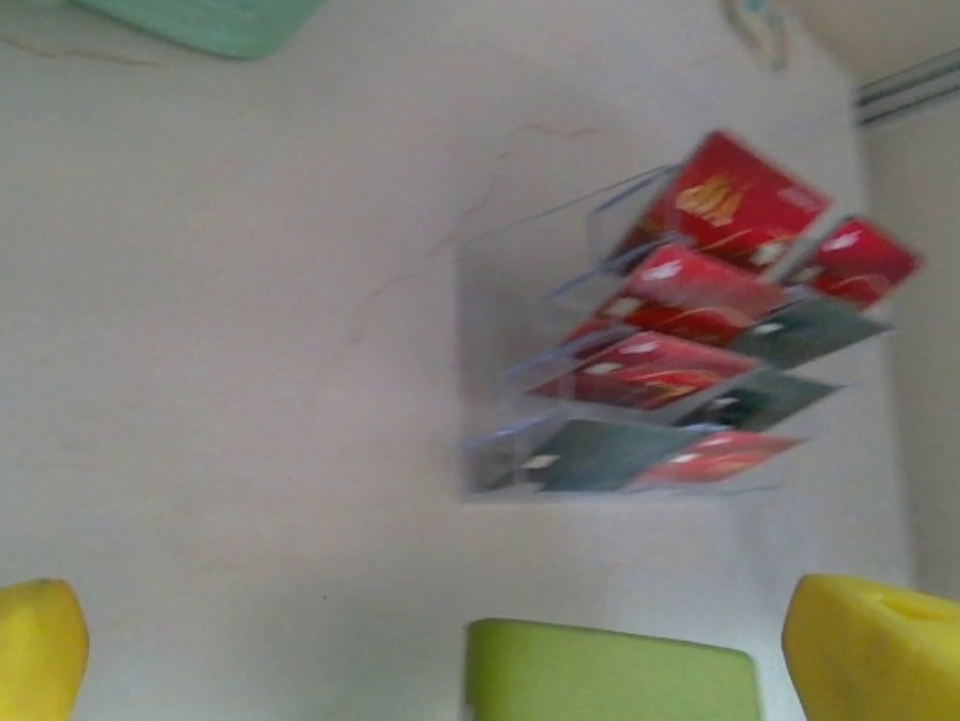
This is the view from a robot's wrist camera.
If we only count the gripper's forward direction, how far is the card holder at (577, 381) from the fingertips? 16.0 cm
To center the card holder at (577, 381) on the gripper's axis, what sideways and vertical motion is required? 5.5 cm to the right, 5.0 cm down
